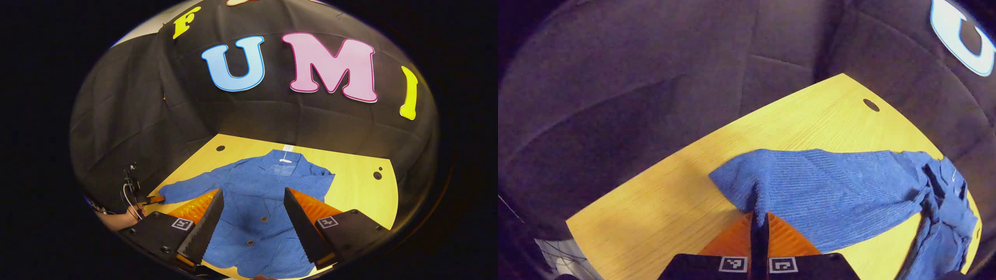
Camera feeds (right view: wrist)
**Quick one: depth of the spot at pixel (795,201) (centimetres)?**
16.9 cm

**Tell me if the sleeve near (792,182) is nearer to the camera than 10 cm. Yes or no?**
No

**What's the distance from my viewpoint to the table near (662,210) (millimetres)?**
144 mm

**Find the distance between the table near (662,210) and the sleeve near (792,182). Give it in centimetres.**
13.7 cm

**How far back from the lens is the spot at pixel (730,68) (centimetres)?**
58.0 cm

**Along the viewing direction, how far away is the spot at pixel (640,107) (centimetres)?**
44.0 cm

